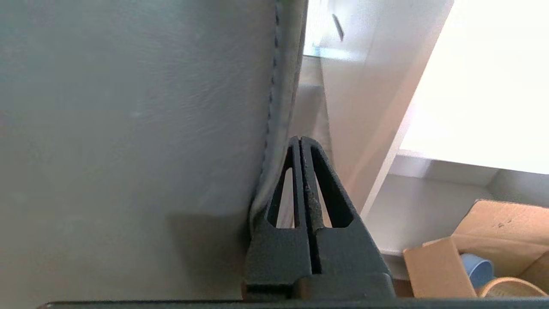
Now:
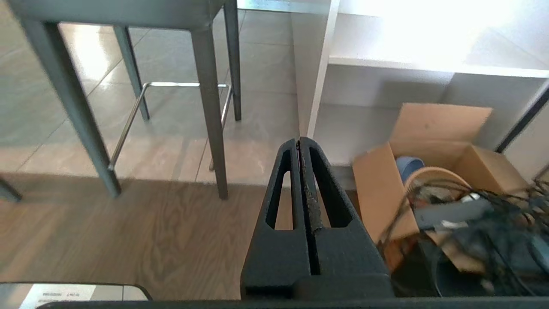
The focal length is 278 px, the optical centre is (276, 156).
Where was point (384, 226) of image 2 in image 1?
out of view
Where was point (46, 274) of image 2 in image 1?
out of view
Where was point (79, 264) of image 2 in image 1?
out of view
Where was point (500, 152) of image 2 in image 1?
out of view
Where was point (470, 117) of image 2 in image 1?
out of view
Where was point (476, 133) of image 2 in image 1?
out of view
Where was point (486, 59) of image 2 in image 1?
out of view
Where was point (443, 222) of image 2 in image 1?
out of view
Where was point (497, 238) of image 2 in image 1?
out of view
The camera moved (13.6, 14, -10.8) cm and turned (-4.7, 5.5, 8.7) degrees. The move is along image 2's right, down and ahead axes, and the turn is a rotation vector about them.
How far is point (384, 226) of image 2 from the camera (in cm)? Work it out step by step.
Match in image 1: out of view, so can't triangulate
Depth by eye: about 63.0 cm
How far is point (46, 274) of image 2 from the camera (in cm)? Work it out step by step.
Match in image 1: out of view, so can't triangulate
Depth by eye: about 69.5 cm
